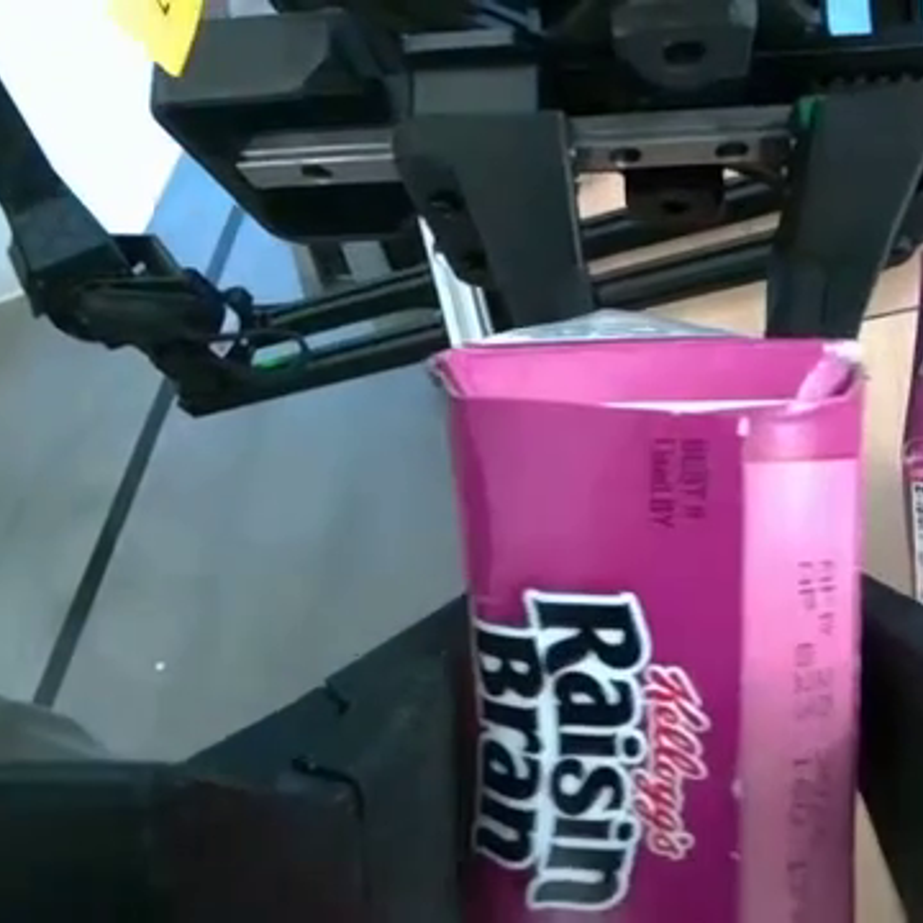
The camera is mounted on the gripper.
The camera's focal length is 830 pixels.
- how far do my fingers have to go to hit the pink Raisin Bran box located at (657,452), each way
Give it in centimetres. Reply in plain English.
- The move is 0.4 centimeters to the left, 3.1 centimeters up and 2.6 centimeters back.
